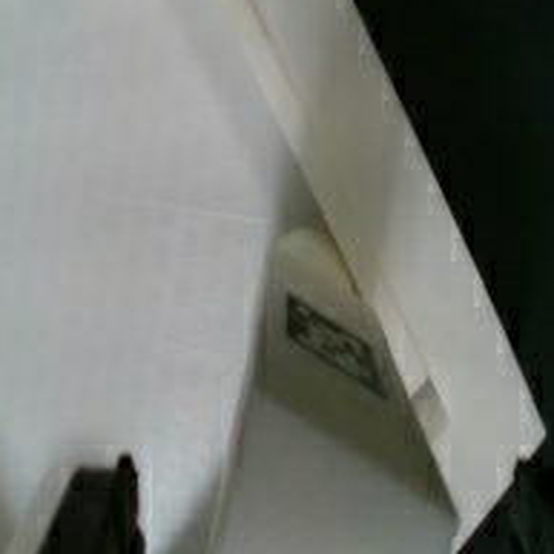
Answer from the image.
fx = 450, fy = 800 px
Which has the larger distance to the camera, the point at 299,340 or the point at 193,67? the point at 193,67
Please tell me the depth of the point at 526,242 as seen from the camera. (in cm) about 14.5 centimetres
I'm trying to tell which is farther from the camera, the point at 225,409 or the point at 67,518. the point at 225,409
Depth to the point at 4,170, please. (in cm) about 15.5 centimetres
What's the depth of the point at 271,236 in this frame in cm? about 14.9 centimetres
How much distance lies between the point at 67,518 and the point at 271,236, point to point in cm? about 8.6 centimetres
